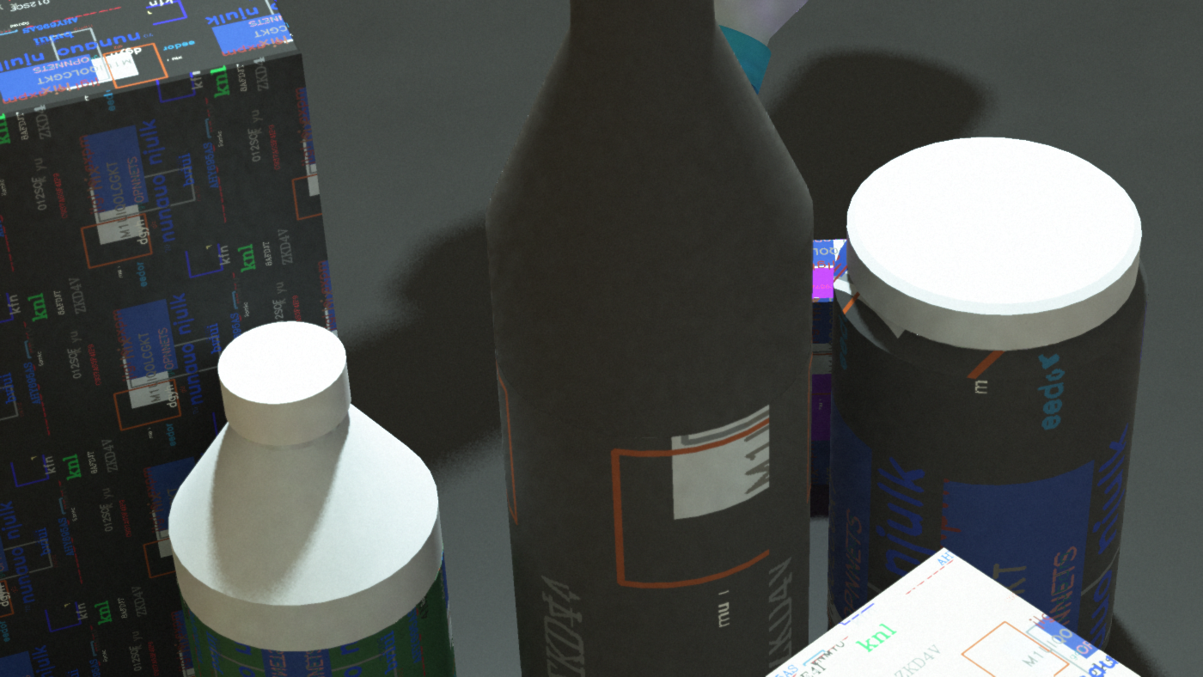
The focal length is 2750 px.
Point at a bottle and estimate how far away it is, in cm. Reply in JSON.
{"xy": [308, 527], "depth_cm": 65.0}
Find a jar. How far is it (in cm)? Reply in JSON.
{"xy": [986, 376], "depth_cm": 67.9}
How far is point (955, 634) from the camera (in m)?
0.623
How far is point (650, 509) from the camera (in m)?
0.645
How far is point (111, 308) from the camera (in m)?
0.680
